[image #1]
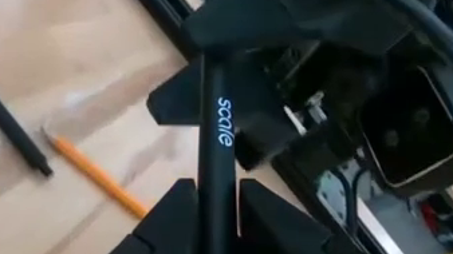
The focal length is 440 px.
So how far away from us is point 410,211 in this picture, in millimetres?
Its depth is about 4263 millimetres.
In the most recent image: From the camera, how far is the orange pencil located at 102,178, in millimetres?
About 292 millimetres.
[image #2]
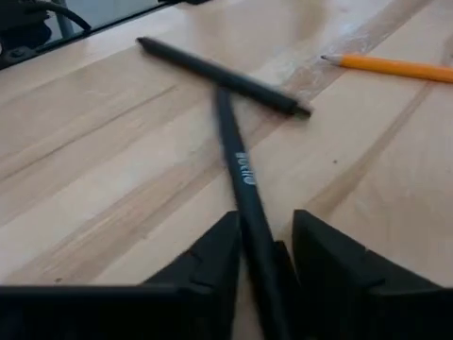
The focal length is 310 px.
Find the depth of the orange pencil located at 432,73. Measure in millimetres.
It's about 152 millimetres away.
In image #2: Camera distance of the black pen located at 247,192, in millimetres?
That's 109 millimetres.
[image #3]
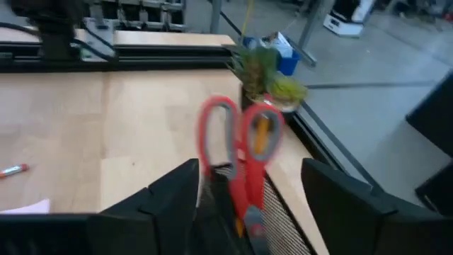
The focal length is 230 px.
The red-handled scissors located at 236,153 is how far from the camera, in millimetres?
The depth is 179 millimetres.
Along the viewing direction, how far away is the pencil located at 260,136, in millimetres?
Looks like 184 millimetres.
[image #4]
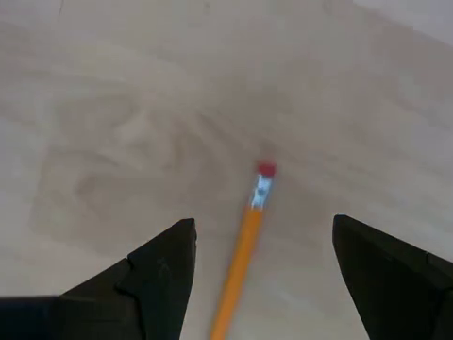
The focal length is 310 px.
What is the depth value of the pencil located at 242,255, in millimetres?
143 millimetres or so.
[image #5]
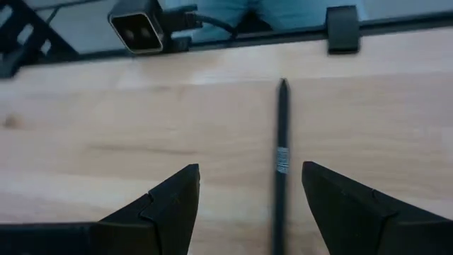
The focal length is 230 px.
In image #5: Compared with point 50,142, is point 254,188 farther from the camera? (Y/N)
N
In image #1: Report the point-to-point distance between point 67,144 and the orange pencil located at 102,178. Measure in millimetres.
Straight line: 33 millimetres.
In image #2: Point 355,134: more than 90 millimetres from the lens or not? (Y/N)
Y
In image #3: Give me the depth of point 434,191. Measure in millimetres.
The depth is 1355 millimetres.
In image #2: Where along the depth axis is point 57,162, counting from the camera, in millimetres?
Point 57,162 sits about 139 millimetres away.
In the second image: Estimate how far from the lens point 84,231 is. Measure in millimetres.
Looks like 114 millimetres.
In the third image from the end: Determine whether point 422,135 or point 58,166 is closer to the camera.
That's point 58,166.
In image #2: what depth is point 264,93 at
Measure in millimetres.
It's roughly 148 millimetres from the lens.
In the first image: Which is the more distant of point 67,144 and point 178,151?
Point 178,151, I'd say.
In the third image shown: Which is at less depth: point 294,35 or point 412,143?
Point 412,143, it seems.
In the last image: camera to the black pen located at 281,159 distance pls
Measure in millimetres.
It's 162 millimetres away.
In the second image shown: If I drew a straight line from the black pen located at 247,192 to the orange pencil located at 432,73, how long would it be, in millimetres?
I get 122 millimetres.
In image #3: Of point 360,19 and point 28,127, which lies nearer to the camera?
Point 28,127 is nearer the lens.
